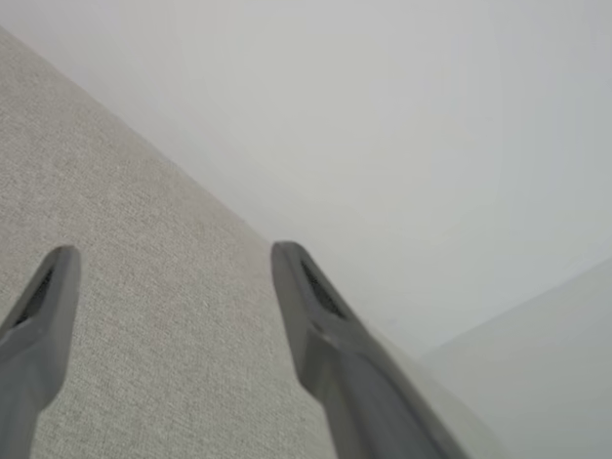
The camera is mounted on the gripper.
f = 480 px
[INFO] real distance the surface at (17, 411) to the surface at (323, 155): 0.60 metres.
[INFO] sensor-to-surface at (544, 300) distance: 0.91 metres.
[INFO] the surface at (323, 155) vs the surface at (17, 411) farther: The surface at (323, 155).
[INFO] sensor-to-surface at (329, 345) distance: 0.08 metres.
